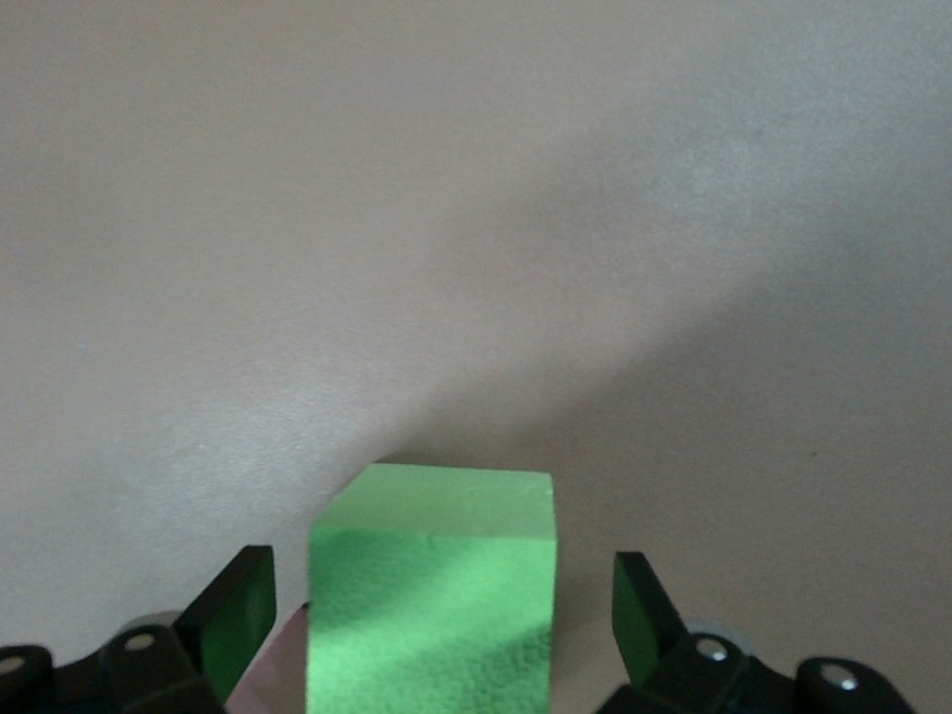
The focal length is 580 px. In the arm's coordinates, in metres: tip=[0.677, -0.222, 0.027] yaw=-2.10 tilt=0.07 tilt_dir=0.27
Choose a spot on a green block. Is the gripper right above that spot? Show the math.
Green block: pixel (433, 588)
Spot straight below the gripper: (444, 581)
Error right in the picture ≈ 0.001 m
Error up in the picture ≈ 0.011 m
Picture right, in the arm's axes = (cos(yaw), sin(yaw)) = (cos(-2.10), sin(-2.10)) = (-0.505, -0.863)
Picture up, in the arm's axes = (-sin(yaw), cos(yaw)) = (0.863, -0.505)
Move = error right * picture right + error up * picture up = 0.001 * (-0.505, -0.863) + 0.011 * (0.863, -0.505) = (0.009, -0.006) m
Target = tip + move = (0.677, -0.222) + (0.009, -0.006) = (0.686, -0.228) m
Distance to move = sqrt(0.009^2 + (-0.006)^2) = 0.011 m
Lined up (within 0.02 m)? 0.011 < 0.02, so yes
